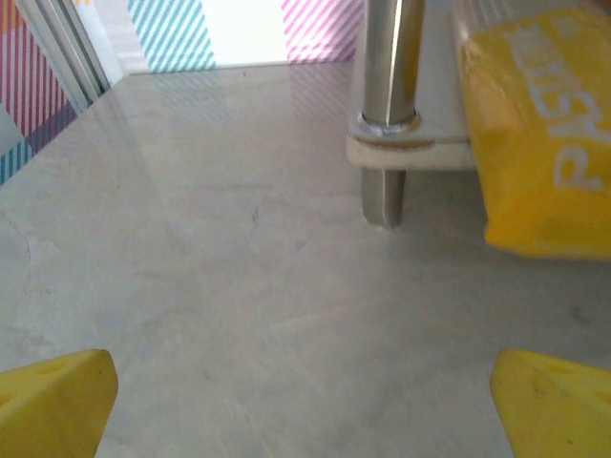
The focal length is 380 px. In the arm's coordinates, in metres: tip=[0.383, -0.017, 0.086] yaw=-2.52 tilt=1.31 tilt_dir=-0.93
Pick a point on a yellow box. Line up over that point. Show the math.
Yellow box: at (535, 142)
Where the gripper would land: below the image
Error right in the image: about 0.074 m
Error up in the image: about 0.057 m
Image right, in the arm's axes = (cos(yaw), sin(yaw)) = (cos(-2.52), sin(-2.52)) = (-0.813, -0.582)
Image up, in the arm's axes = (-sin(yaw), cos(yaw)) = (0.582, -0.813)
Move = error right * image right + error up * image up = 0.074 * (-0.813, -0.582) + 0.057 * (0.582, -0.813) = (-0.027, -0.089) m
Goal = tip + move = (0.383, -0.017) + (-0.027, -0.089) = (0.356, -0.106) m
Distance to move = sqrt((-0.027)^2 + (-0.089)^2) = 0.093 m
Lined up before the move (within 0.02 m)? 0.093 >= 0.02, so no
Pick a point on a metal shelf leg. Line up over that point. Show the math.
Metal shelf leg: at (387, 67)
Where the gripper would land: below the image
Error right in the image: about 0.040 m
Error up in the image: about 0.121 m
Image right, in the arm's axes = (cos(yaw), sin(yaw)) = (cos(-2.52), sin(-2.52)) = (-0.813, -0.582)
Image up, in the arm's axes = (-sin(yaw), cos(yaw)) = (0.582, -0.813)
Move = error right * image right + error up * image up = 0.040 * (-0.813, -0.582) + 0.121 * (0.582, -0.813) = (0.038, -0.122) m
Goal = tip + move = (0.383, -0.017) + (0.038, -0.122) = (0.421, -0.139) m
Distance to move = sqrt(0.038^2 + (-0.122)^2) = 0.128 m
Lined up before the move (within 0.02 m)? 0.128 >= 0.02, so no
